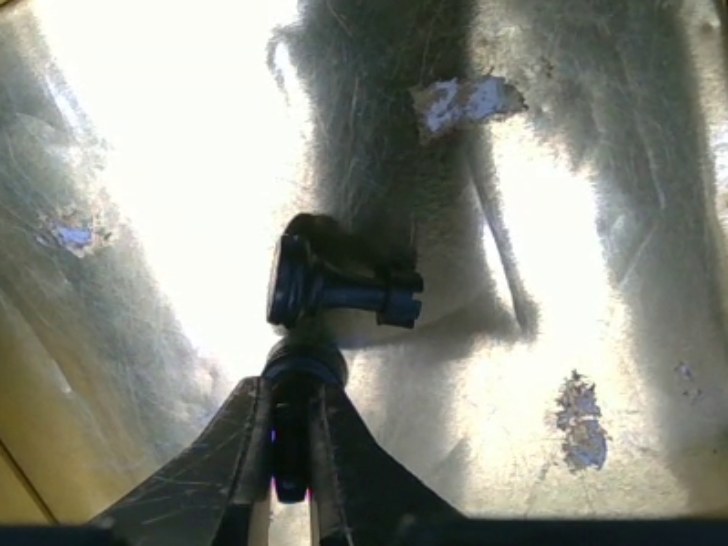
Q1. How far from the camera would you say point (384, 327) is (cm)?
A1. Point (384, 327) sits about 16.0 cm away.

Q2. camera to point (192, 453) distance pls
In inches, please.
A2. 4.0 in from the camera.

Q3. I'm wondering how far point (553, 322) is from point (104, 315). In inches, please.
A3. roughly 3.6 in

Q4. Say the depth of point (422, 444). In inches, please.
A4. 6.8 in, roughly.

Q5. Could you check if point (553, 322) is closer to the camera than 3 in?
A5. No.

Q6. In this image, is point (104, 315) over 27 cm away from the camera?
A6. No.

